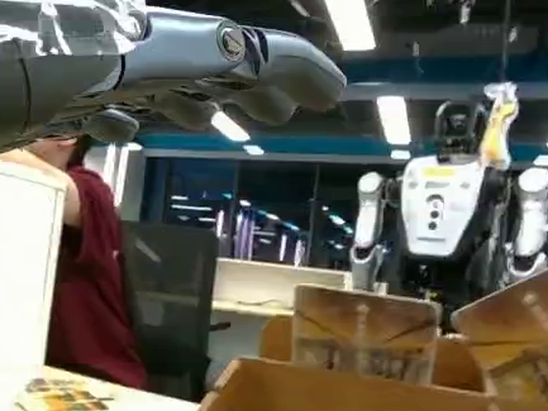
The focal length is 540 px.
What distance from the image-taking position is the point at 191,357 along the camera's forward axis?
128.2 cm

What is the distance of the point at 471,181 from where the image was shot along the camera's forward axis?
74.48 inches

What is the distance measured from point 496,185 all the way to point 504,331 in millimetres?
1842

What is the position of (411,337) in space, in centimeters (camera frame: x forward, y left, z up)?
(20.6, -5.0, -4.9)

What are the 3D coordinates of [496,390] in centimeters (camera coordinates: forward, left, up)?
(20.1, -7.9, -6.7)

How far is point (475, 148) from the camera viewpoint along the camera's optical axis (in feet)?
6.533

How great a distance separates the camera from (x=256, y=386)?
0.221 meters

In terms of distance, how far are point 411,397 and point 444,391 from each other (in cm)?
1.2

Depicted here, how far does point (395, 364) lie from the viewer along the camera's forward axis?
20.9 cm

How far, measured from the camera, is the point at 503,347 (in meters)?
0.200

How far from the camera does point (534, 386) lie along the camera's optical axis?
0.649 ft

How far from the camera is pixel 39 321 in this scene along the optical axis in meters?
0.636

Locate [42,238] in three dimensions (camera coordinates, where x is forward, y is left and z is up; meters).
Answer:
(0.631, 0.283, -0.040)

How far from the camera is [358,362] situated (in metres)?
0.213
